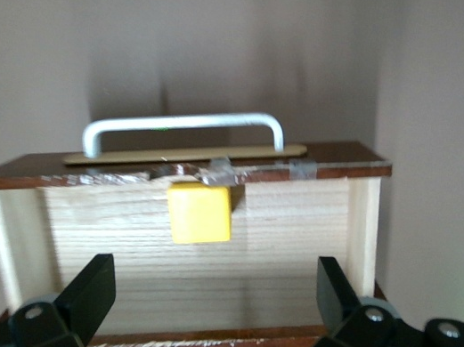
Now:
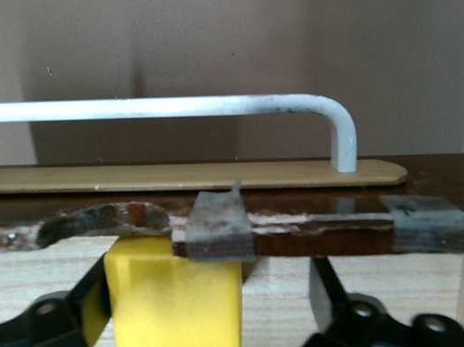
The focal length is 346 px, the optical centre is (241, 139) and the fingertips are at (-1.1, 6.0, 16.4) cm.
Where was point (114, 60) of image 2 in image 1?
[148, 84]
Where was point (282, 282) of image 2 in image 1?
[253, 211]
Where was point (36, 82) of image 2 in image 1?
[97, 98]
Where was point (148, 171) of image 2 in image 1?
[184, 151]
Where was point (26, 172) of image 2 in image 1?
[127, 152]
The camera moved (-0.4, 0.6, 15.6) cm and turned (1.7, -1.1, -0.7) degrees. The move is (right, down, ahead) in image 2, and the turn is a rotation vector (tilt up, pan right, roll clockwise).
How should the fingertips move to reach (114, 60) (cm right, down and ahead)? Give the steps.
Match in image 1: (148, 84)
Lens distortion: small
Corrected for the turn = (148, 84) rotated by (-1.7, 1.1, 0.7) degrees = (156, 94)
Shift in x = 156 - 114 = 42 px
Pixels from centre = 156 - 241 = -85 px
Depth = (focal length × move right - pixels from centre × move ahead) / shift = (346 × (-0.4) - (-85) × 15.6) / 42 = (-138.4 - (-1326)) / 42 = 1187.6 / 42 = 28.3 cm
Right of the camera = (x - centre x) × depth / focal length = (114 - 241) × 28.3 / 346 = -10.4 cm
Down from the camera = (y - centre y) × depth / focal length = (60 - 139) × 28.3 / 346 = -6.5 cm
Offset = (right, down, depth) - fingertips = (-10.4, -6.5, 28.3) - (-1.1, 6.0, 16.4) = (-9.3, -12.5, 11.9) cm
Between the fingers? no
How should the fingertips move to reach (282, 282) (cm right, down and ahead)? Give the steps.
Match in image 1: (253, 211)
Lens distortion: small
Corrected for the turn = (253, 211) rotated by (-1.7, 1.1, 0.7) degrees = (259, 222)
Shift in y = 222 - 282 = -60 px
Pixels from centre = 222 - 139 = 83 px
Depth = (focal length × move down - pixels from centre × move ahead) / shift = (346 × 0.6 - 83 × 15.6) / (-60) = (207.6 - 1294.8) / (-60) = -1087.2 / (-60) = 18.1 cm
Right of the camera = (x - centre x) × depth / focal length = (282 - 241) × 18.1 / 346 = 2.1 cm
Down from the camera = (y - centre y) × depth / focal length = (282 - 139) × 18.1 / 346 = 7.5 cm
Offset = (right, down, depth) - fingertips = (2.1, 7.5, 18.1) - (-1.1, 6.0, 16.4) = (3.2, 1.5, 1.7) cm
Between the fingers? maybe
